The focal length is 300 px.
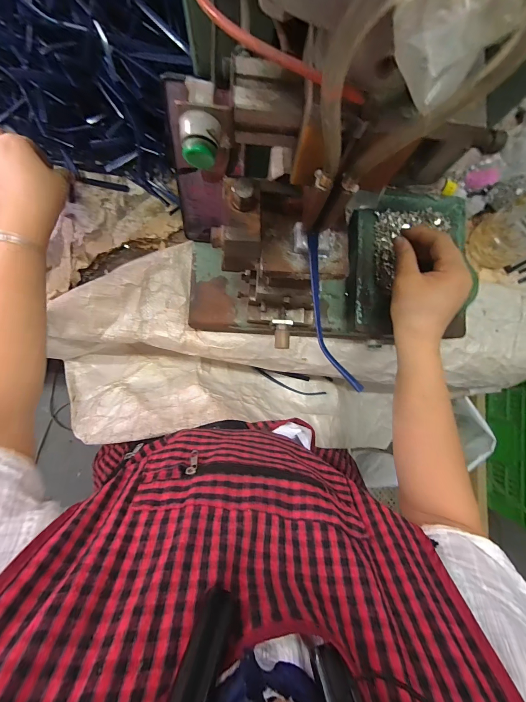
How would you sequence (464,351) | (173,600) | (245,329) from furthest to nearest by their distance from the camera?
1. (464,351)
2. (245,329)
3. (173,600)

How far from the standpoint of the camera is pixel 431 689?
0.173 meters

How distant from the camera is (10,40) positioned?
308mm

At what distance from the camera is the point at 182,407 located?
1.537 ft

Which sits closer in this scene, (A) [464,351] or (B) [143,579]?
(B) [143,579]

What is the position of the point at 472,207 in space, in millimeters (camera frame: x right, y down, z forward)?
(368, -252, 515)

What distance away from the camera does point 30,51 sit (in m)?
0.308

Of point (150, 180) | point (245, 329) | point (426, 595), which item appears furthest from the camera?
point (150, 180)

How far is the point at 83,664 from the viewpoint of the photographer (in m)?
0.164

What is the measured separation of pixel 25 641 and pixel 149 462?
5.91 inches

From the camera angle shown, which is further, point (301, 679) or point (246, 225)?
point (246, 225)

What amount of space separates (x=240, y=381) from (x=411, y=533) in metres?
0.362

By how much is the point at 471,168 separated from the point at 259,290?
0.486 metres

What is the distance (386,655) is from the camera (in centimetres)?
18.2

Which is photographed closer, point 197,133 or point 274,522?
point 197,133

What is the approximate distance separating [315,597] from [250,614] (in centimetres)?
5.1

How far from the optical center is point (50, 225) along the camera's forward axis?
33.6cm

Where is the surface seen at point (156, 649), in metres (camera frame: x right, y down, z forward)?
(-0.058, 0.164, 0.170)

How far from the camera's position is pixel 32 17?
0.296 m

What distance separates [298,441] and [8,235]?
421mm

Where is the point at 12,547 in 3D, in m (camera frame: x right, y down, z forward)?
(-0.168, 0.131, 0.208)

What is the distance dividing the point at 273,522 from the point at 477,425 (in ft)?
2.518

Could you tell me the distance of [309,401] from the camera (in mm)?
595
